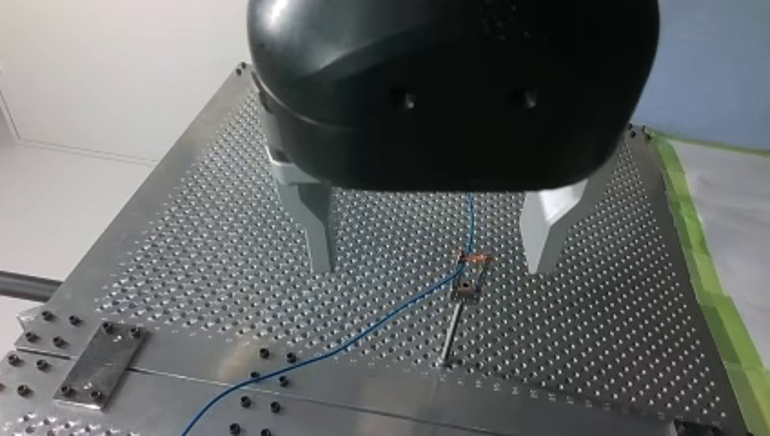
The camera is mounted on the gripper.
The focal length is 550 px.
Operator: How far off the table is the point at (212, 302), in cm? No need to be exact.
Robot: ~0 centimetres
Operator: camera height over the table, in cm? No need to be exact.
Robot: ~51 centimetres
